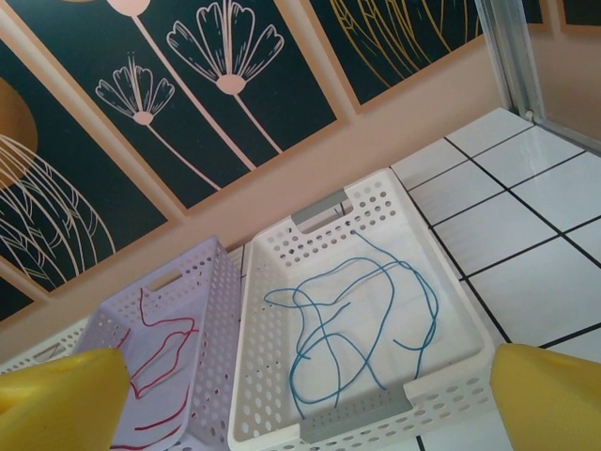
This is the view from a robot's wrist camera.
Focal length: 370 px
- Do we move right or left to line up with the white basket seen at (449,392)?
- Right!
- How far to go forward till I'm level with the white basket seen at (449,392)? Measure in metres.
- That'd be 0.107 metres.
